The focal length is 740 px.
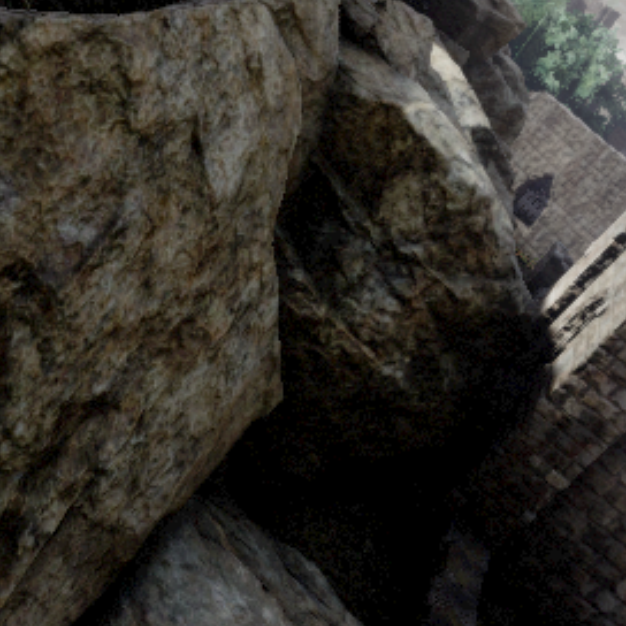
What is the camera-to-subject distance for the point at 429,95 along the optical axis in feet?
43.7

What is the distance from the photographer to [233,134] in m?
8.02

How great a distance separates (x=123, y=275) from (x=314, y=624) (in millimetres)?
6135

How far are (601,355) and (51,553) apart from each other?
8705 mm

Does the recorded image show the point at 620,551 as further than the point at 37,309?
Yes

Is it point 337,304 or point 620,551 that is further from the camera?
point 620,551

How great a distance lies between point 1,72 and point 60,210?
128cm

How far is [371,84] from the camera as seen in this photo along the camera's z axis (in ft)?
37.3

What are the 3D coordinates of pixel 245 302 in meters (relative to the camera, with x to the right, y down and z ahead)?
(-0.83, -0.20, 9.24)

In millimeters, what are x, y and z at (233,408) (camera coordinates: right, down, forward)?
(-1003, 1133, 9771)

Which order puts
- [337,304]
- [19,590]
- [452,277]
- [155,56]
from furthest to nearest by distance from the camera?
[452,277] → [337,304] → [19,590] → [155,56]

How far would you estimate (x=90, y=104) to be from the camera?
623 centimetres

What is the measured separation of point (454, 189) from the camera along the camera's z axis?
38.6 feet

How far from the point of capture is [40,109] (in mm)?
5869

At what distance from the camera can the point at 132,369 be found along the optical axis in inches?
308

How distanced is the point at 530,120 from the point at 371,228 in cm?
2781

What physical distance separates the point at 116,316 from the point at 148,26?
2.77 metres

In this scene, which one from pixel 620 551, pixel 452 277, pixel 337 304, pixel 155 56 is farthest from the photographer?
pixel 620 551

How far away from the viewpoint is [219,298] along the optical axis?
28.9ft

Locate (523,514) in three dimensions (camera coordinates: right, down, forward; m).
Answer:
(3.82, 3.49, 13.90)

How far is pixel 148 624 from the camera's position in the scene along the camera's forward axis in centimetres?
910

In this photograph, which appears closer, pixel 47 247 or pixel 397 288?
pixel 47 247

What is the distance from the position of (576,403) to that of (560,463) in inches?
48.1
